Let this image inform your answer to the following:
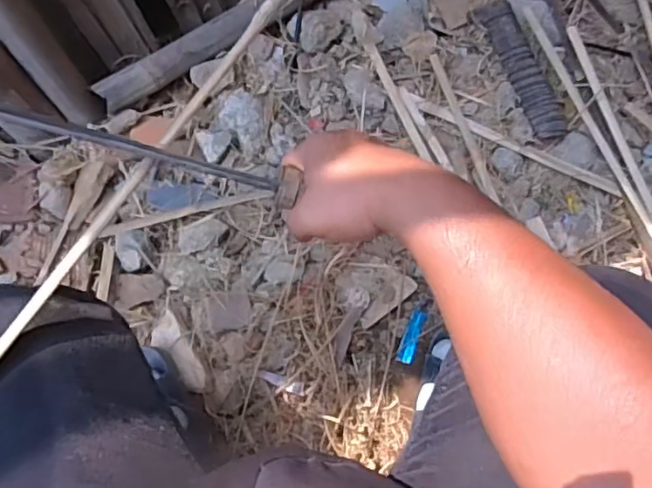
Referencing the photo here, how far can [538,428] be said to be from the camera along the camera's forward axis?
0.950ft

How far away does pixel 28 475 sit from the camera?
0.356m

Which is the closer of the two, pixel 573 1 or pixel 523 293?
pixel 523 293

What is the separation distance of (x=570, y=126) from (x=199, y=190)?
50.5 cm

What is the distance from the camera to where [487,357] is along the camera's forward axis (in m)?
0.312

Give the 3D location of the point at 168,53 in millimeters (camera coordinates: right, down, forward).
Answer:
(-204, -249, 778)

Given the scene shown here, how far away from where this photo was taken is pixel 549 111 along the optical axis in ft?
2.578

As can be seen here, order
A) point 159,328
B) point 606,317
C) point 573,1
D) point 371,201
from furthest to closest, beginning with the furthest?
point 573,1
point 159,328
point 371,201
point 606,317

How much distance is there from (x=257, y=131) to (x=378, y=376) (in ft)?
1.185

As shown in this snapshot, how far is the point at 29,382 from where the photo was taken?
0.369 meters

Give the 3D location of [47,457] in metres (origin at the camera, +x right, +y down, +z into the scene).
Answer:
(-0.168, 0.129, 0.362)

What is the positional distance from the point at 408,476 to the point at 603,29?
2.390 ft

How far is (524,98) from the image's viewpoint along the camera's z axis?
31.56 inches

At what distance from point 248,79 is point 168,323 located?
347 millimetres

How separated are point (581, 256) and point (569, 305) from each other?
51.9 centimetres

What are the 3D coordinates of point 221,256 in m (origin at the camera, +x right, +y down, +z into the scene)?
(-0.132, 0.016, 0.756)

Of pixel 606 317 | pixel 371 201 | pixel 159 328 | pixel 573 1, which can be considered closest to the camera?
pixel 606 317

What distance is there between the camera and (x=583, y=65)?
790 millimetres

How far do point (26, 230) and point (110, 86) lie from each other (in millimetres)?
216

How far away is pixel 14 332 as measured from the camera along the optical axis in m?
0.370

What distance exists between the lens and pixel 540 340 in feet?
0.954

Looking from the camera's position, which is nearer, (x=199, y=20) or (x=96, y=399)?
(x=96, y=399)
